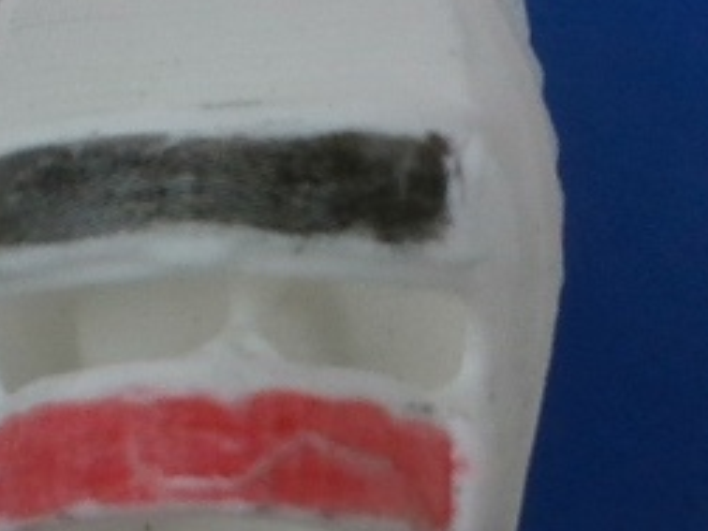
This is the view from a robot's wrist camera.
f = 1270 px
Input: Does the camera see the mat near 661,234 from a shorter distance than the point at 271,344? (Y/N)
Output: N.
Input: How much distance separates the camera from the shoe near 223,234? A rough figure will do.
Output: 10 cm.
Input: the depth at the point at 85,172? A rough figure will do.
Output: 10 cm.
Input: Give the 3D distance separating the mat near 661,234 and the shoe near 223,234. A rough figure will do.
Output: 9 cm.
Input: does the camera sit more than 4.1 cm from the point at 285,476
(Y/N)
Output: Y.
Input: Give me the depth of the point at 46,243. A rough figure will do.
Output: 10 cm.
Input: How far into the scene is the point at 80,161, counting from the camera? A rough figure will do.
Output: 10 cm.
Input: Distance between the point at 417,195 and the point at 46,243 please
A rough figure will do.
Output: 3 cm.
